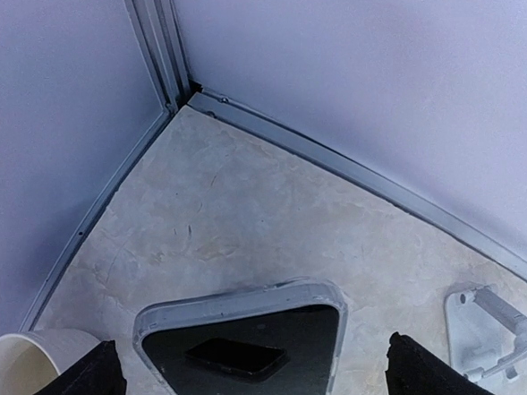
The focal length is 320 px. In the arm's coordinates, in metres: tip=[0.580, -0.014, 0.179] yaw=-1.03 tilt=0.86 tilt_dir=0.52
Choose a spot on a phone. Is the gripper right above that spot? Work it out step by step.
Phone: pixel (252, 362)
Spot straight below the gripper: (254, 358)
Gap right in the picture: about 0.000 m
Gap up in the picture: about -0.001 m
Picture right, in the arm's axes = (cos(yaw), sin(yaw)) = (cos(-1.03), sin(-1.03)) = (0.515, -0.857)
Picture up, in the arm's axes = (-sin(yaw), cos(yaw)) = (0.857, 0.515)
Move = gap right * picture right + gap up * picture up = 0.000 * (0.515, -0.857) + (-0.001) * (0.857, 0.515) = (-0.001, -0.001) m
New position = tip + move = (0.580, -0.014) + (-0.001, -0.001) = (0.579, -0.015) m
Length of the move = sqrt((-0.001)^2 + (-0.001)^2) = 0.001 m
Lined up (within 0.02 m)? 0.001 < 0.02, so yes
